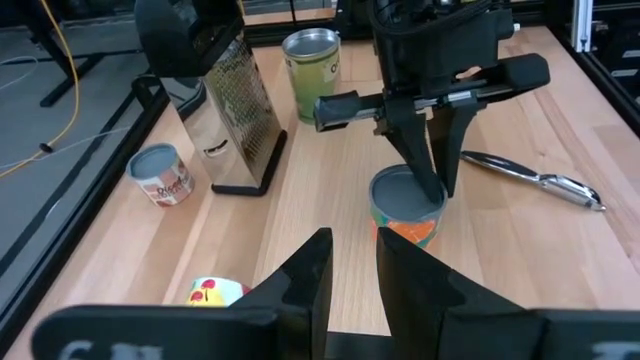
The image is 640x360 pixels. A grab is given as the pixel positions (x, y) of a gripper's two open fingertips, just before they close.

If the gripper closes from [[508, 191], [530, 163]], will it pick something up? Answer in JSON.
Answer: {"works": true}

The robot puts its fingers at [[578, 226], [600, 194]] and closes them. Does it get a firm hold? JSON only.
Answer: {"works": false, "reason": "off_balance"}

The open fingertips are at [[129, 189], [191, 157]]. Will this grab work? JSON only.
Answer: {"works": true}

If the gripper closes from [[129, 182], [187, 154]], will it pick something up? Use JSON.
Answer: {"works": true}

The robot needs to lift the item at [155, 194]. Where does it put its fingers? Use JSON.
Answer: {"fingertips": [[139, 199], [182, 154]]}

